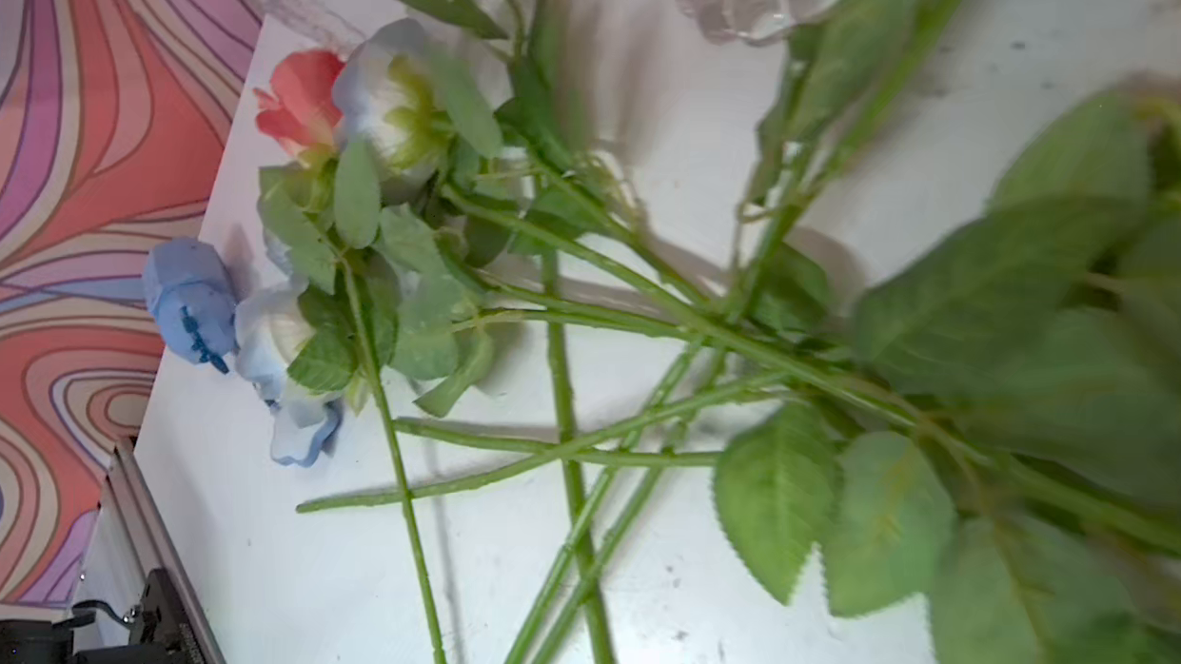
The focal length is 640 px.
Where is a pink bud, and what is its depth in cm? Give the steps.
Pixel: (302, 102)
Edge pixels: (257, 101), (334, 104)
Size in pixels = sqrt((334 - 257)^2 + (104 - 101)^2) = 77 px
Real size: about 4.3 cm
Depth = focal length * real size / size in pixels = 640 * 4.3 / 77 = 35.7 cm
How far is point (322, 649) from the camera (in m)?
0.36
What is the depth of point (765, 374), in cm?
19.8
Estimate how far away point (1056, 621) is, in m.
0.14
